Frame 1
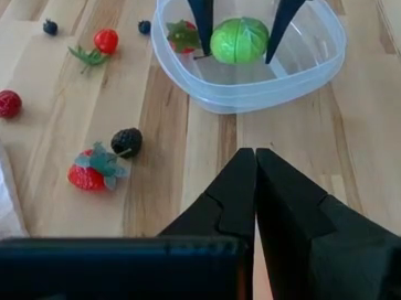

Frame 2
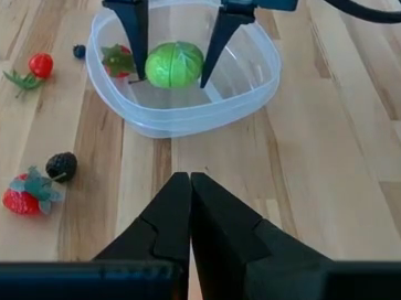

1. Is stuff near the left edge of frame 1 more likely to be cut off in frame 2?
yes
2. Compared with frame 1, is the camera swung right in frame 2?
yes
